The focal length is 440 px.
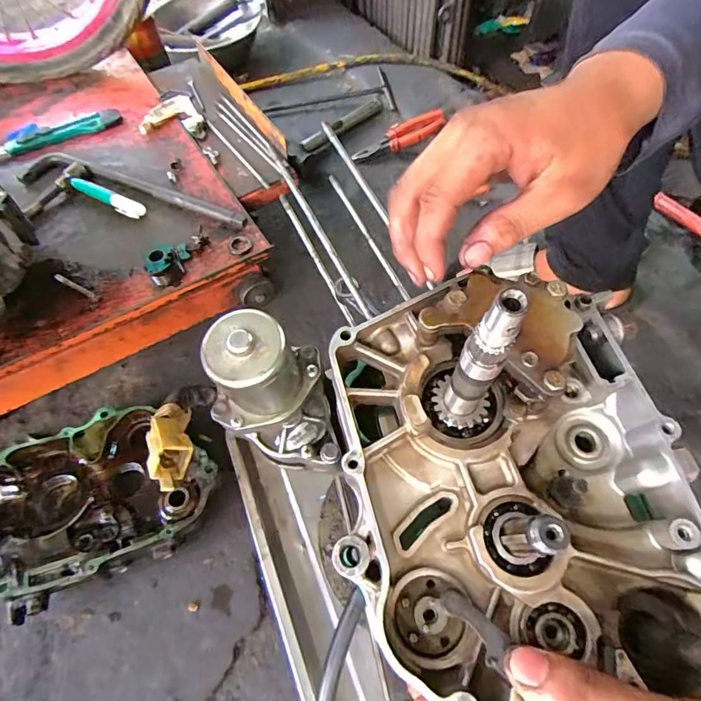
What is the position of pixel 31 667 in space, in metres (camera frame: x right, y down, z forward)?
(-0.320, 0.319, 0.440)

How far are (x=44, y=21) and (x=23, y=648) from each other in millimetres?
815

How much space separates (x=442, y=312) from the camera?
9.29 inches

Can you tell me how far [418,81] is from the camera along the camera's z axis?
92.1 cm

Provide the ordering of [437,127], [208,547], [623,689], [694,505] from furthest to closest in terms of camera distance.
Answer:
[437,127] > [208,547] > [694,505] > [623,689]

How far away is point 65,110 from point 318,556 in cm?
72.4

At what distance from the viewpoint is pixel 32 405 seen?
23.18 inches

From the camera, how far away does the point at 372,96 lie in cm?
90.9

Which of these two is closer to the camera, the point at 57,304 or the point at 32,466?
the point at 57,304

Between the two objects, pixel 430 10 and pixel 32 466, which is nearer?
pixel 32 466

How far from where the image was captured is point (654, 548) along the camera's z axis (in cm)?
21.6

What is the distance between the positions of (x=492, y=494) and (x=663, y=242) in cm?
64.7

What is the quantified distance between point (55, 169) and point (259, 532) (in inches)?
20.38

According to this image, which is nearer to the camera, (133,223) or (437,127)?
(133,223)

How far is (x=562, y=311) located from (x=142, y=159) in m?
0.577

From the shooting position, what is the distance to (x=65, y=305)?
46.2 cm

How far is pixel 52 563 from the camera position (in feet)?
1.428

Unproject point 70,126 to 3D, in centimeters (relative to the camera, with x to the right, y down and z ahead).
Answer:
(-38.8, -31.1, 60.8)

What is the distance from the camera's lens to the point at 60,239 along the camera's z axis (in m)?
0.507

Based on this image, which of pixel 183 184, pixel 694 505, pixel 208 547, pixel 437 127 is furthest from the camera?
pixel 437 127

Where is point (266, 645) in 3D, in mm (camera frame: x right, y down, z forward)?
(-86, 304, 451)

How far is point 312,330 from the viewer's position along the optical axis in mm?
645

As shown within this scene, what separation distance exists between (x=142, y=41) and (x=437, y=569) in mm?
918
